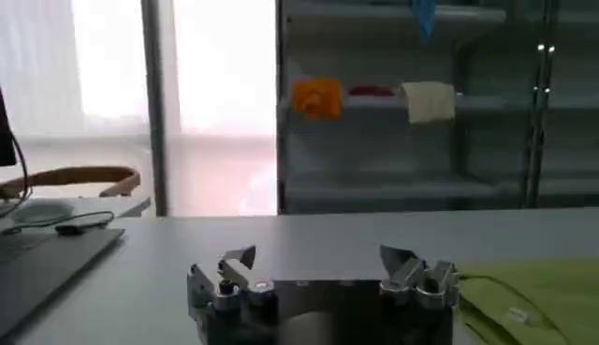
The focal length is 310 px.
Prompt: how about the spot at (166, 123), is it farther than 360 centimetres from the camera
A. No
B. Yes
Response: A

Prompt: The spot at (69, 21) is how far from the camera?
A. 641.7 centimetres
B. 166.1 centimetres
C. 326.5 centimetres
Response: B

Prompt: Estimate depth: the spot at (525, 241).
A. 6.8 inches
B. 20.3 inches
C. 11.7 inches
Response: B

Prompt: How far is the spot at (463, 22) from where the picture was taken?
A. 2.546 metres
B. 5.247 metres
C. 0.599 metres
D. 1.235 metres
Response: D

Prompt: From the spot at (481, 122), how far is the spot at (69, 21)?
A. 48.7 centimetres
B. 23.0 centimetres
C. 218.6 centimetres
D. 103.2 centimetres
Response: C

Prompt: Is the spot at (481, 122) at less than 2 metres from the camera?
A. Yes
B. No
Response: A

